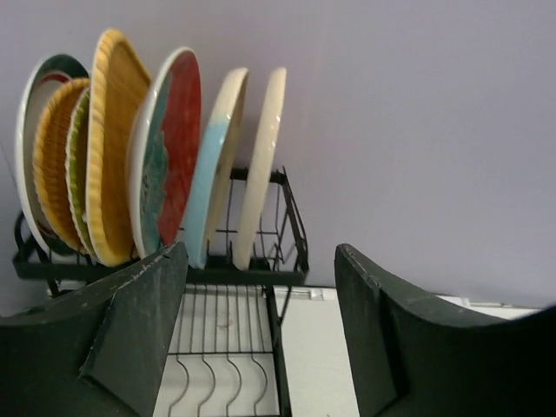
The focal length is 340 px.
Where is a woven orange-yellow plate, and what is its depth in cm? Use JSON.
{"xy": [120, 78], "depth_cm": 30.9}
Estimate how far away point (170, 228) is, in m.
0.403
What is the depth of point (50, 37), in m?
0.361
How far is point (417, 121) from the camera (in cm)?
44.7
